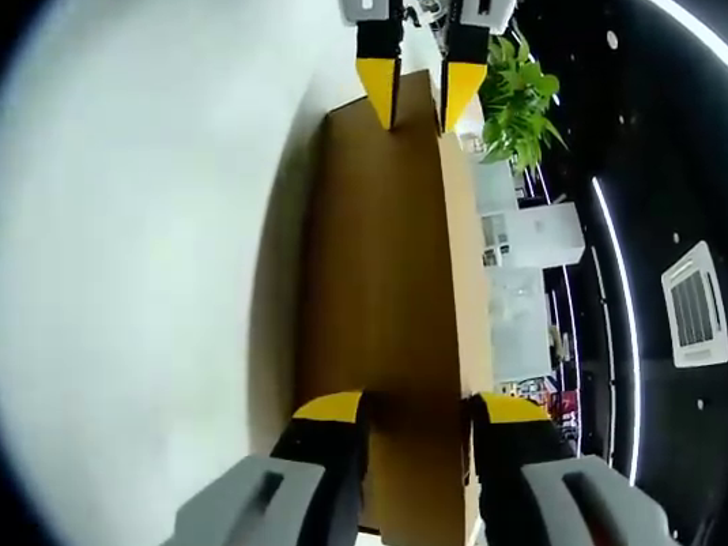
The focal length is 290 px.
range the surface at column 573, row 154 to the surface at column 275, row 196 (inches): 213
measured depth of the surface at column 573, row 154 (inches): 144
d(the surface at column 417, row 430, the surface at column 577, row 425) (inches): 141
the surface at column 577, row 425 camera distance (inches): 88
more remote of the surface at column 232, row 392 and the surface at column 576, row 121: surface at column 576, row 121
estimated depth of the surface at column 528, row 278 (inches): 40
more distant: the surface at column 417, row 430 or the surface at column 275, row 196: surface at column 275, row 196
